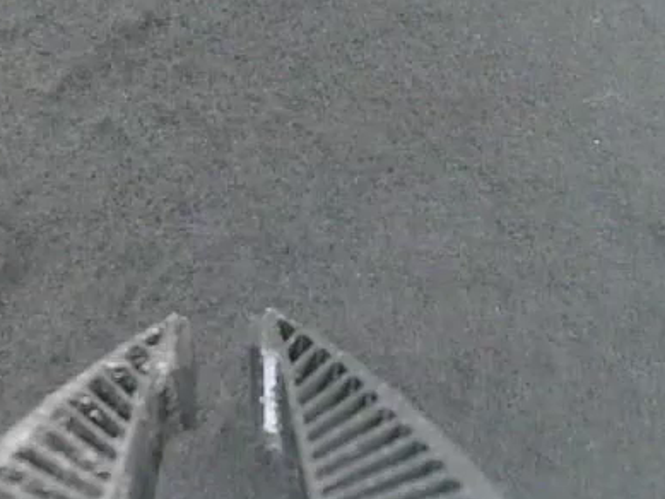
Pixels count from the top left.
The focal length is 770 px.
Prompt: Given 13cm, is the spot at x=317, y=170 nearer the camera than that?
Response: No

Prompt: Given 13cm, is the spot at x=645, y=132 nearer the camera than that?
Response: No

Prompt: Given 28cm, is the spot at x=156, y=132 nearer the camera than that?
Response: Yes

